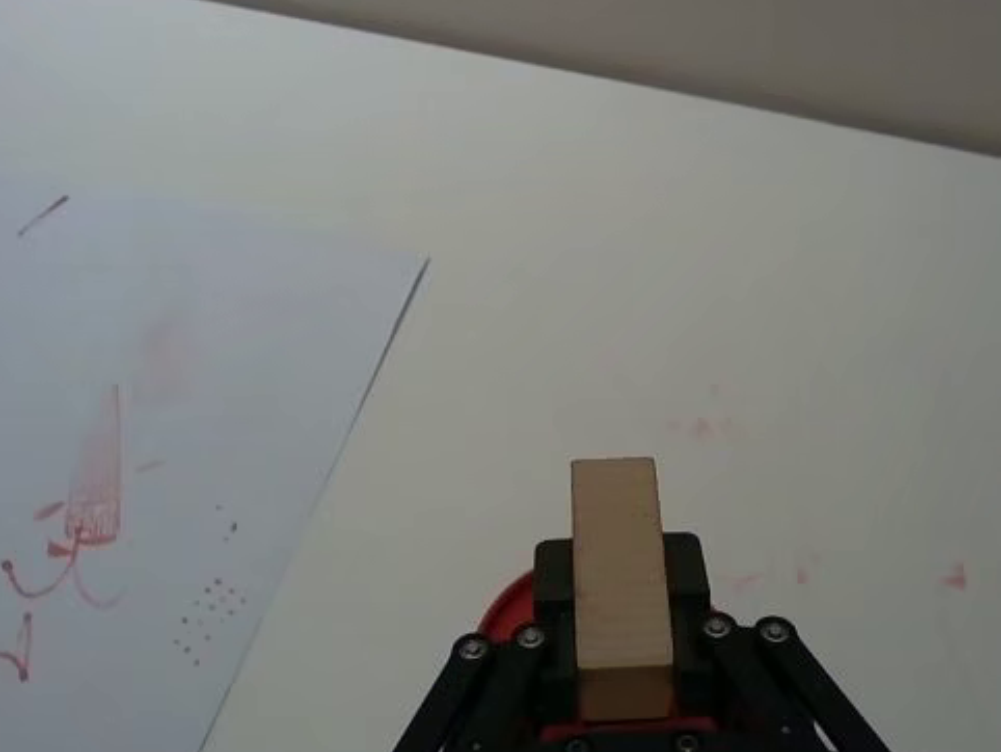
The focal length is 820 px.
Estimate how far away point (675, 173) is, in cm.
32.3
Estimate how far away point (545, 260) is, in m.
0.285
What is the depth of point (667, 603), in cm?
14.9
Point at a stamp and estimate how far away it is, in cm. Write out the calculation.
Position in the image: (619, 559)
Edges: (574, 592), (668, 589)
Size in the image = √((668 − 574)² + (592 − 589)²) = 94 px
Actual size ≈ 1.7 cm
Distance from the camera = focal length × actual size ÷ size in the image = 820 × 1.7 ÷ 94 = 14.8 cm
